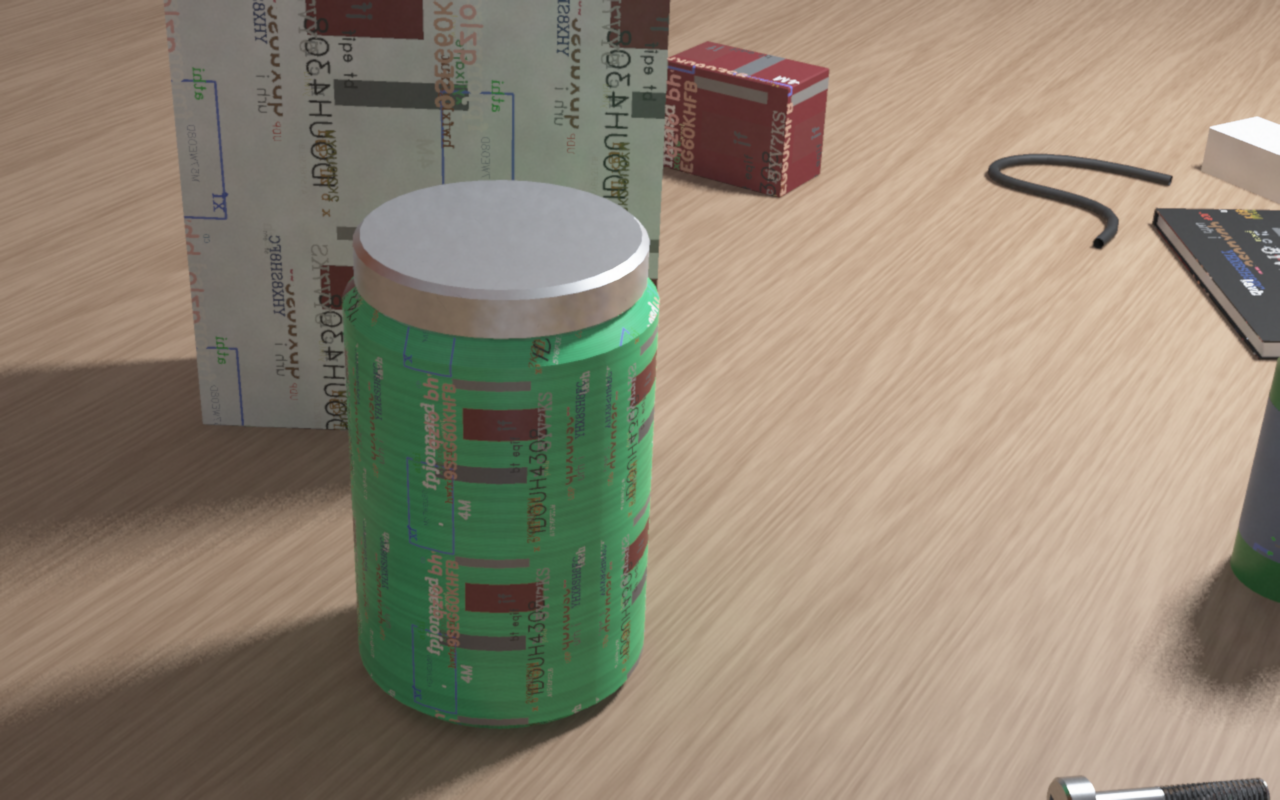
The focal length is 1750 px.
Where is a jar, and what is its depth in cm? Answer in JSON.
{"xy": [500, 448], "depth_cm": 46.8}
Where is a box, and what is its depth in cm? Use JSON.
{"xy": [744, 118], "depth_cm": 90.1}
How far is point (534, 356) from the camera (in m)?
0.46
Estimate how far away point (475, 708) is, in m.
0.51
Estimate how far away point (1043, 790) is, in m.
0.51
